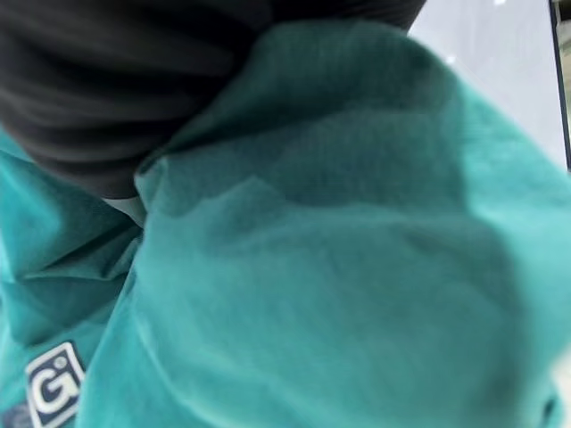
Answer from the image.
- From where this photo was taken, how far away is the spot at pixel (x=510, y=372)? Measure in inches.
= 2.5
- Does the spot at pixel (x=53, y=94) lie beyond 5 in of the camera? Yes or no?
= no
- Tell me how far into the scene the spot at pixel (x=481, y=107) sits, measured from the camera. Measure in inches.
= 3.3
